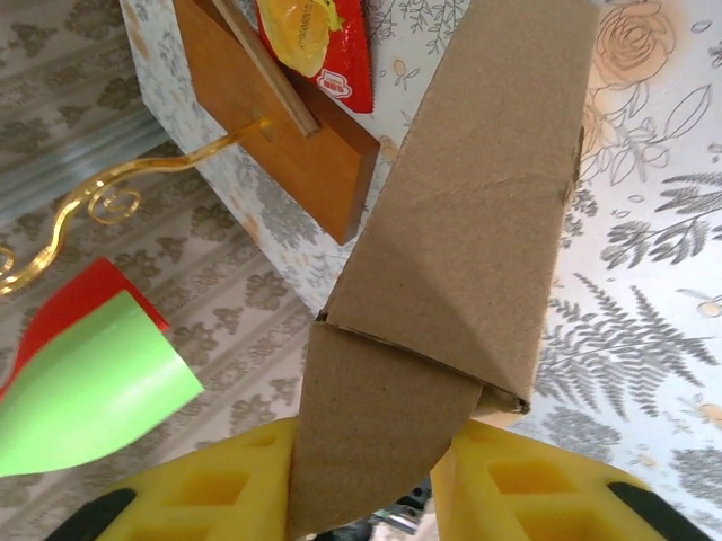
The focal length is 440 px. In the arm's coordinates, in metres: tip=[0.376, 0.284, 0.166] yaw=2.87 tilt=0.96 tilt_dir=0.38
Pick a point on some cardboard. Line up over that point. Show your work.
Cardboard: pixel (430, 321)
Going straight down, the gripper lands at: (693, 133)
Offset right in the picture ≈ -0.003 m
Offset up in the picture ≈ 0.026 m (measured in the arm's xy plane; from this camera angle, the point appears below the landing spot)
Picture right, in the arm's axes = (cos(yaw), sin(yaw)) = (cos(2.87), sin(2.87)) = (-0.963, 0.268)
Picture up, in the arm's axes = (-sin(yaw), cos(yaw)) = (-0.268, -0.963)
Move = offset right × picture right + offset up × picture up = -0.003 × (-0.963, 0.268) + 0.026 × (-0.268, -0.963) = (-0.004, -0.026) m
New position = tip + move = (0.376, 0.284) + (-0.004, -0.026) = (0.372, 0.258) m
Length of the move = √((-0.004)² + (-0.026)²) = 0.026 m
Lined up to begin with (within 0.02 m)? 0.026 ≥ 0.02, so no
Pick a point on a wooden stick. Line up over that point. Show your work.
Wooden stick: pixel (244, 27)
Going straight down, the gripper lands at: (693, 133)
Offset right in the picture ≈ -0.250 m
Offset up in the picture ≈ -0.043 m (measured in the arm's xy plane; from this camera angle, the point appears above the landing spot)
Picture right, in the arm's axes = (cos(yaw), sin(yaw)) = (cos(2.87), sin(2.87)) = (-0.963, 0.268)
Picture up, in the arm's axes = (-sin(yaw), cos(yaw)) = (-0.268, -0.963)
Move = offset right × picture right + offset up × picture up = -0.250 × (-0.963, 0.268) + (-0.043) × (-0.268, -0.963) = (0.252, -0.026) m
New position = tip + move = (0.376, 0.284) + (0.252, -0.026) = (0.628, 0.258) m
Length of the move = √(0.252² + (-0.026)²) = 0.253 m
Lined up to begin with (within 0.02 m)? 0.253 ≥ 0.02, so no
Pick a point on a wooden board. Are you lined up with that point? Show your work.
Wooden board: pixel (324, 168)
Going straight down, the gripper lands at: (693, 133)
Offset right in the picture ≈ -0.185 m
Offset up in the picture ≈ -0.122 m
Picture right, in the arm's axes = (cos(yaw), sin(yaw)) = (cos(2.87), sin(2.87)) = (-0.963, 0.268)
Picture up, in the arm's axes = (-sin(yaw), cos(yaw)) = (-0.268, -0.963)
Move = offset right × picture right + offset up × picture up = -0.185 × (-0.963, 0.268) + (-0.122) × (-0.268, -0.963) = (0.211, 0.068) m
New position = tip + move = (0.376, 0.284) + (0.211, 0.068) = (0.587, 0.352) m
Length of the move = √(0.211² + 0.068²) = 0.222 m
Lined up (within 0.02 m)? 0.222 ≥ 0.02, so no
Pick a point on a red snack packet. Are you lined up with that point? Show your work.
Red snack packet: pixel (314, 36)
Going straight down, the gripper lands at: (693, 133)
Offset right in the picture ≈ -0.185 m
Offset up in the picture ≈ -0.028 m (measured in the arm's xy plane; from this camera angle, the point appears above the landing spot)
Picture right, in the arm's axes = (cos(yaw), sin(yaw)) = (cos(2.87), sin(2.87)) = (-0.963, 0.268)
Picture up, in the arm's axes = (-sin(yaw), cos(yaw)) = (-0.268, -0.963)
Move = offset right × picture right + offset up × picture up = -0.185 × (-0.963, 0.268) + (-0.028) × (-0.268, -0.963) = (0.186, -0.023) m
New position = tip + move = (0.376, 0.284) + (0.186, -0.023) = (0.562, 0.261) m
Length of the move = √(0.186² + (-0.023)²) = 0.187 m
Lined up (within 0.02 m)? 0.187 ≥ 0.02, so no
